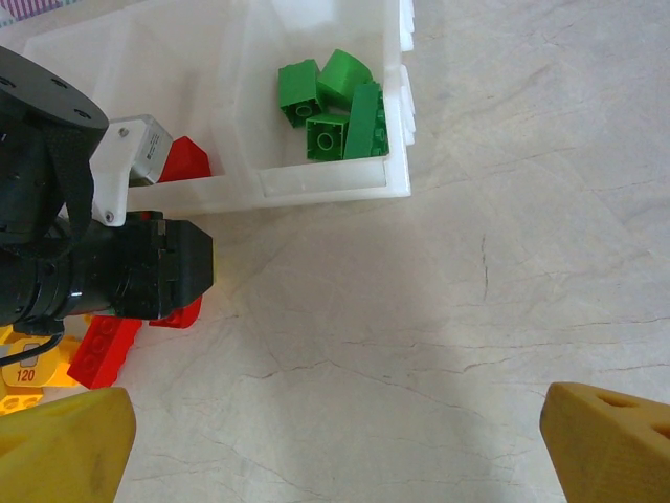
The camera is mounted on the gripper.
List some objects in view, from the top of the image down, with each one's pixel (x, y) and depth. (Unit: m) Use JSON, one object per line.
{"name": "white plastic bin", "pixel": [206, 70], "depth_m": 0.409}
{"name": "green toy block", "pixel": [338, 81], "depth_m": 0.319}
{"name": "green toy block", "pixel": [300, 100], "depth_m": 0.320}
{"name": "green toy block", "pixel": [367, 131], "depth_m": 0.294}
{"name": "green toy block", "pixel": [326, 133], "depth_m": 0.310}
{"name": "red toy block", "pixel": [185, 160], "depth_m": 0.342}
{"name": "red toy block", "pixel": [106, 345], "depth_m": 0.327}
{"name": "yellow toy block", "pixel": [49, 369], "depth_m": 0.327}

